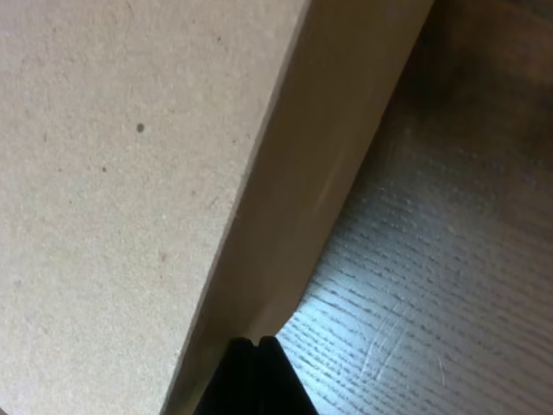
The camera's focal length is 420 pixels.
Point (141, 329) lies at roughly seventy-seven millimetres from the camera.
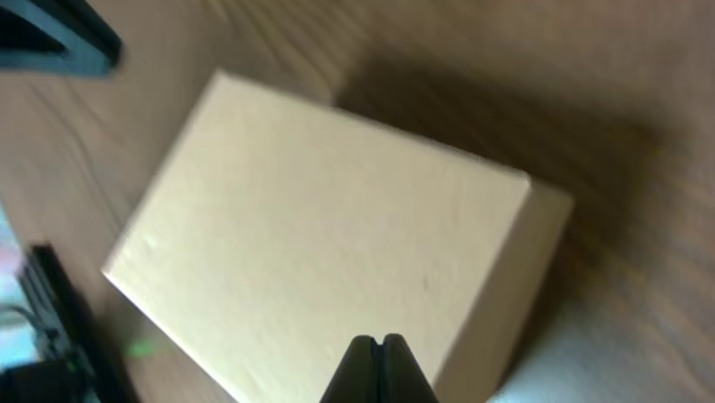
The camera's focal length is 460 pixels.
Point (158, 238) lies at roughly two hundred sixty-four millimetres from the camera.
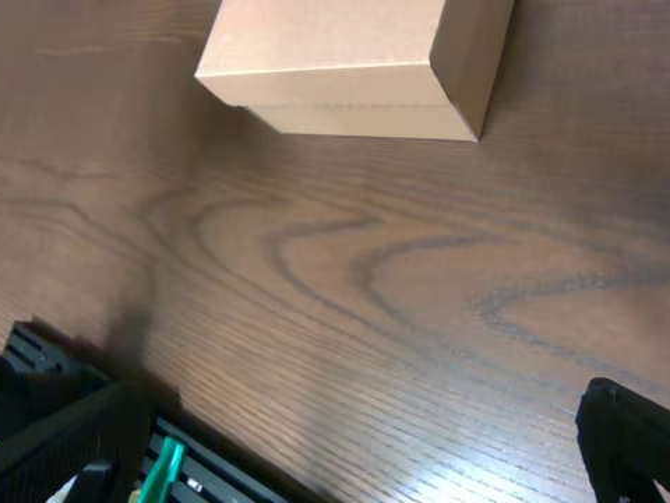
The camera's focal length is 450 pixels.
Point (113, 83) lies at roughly six hundred thirty-one millimetres from the camera.
